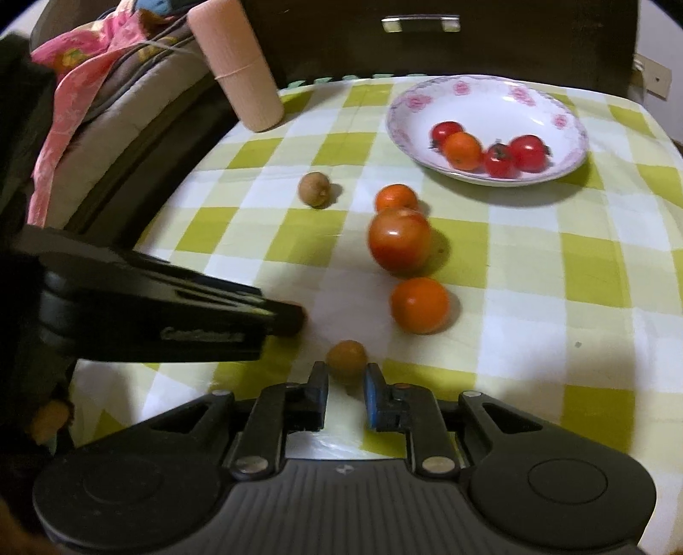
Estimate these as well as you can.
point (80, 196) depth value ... 24.0cm
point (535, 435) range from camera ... 6.1cm
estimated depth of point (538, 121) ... 23.5cm
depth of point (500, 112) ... 25.6cm
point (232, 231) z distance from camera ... 27.4cm
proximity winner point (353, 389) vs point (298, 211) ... point (353, 389)
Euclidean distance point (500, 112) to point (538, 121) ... 4.1cm
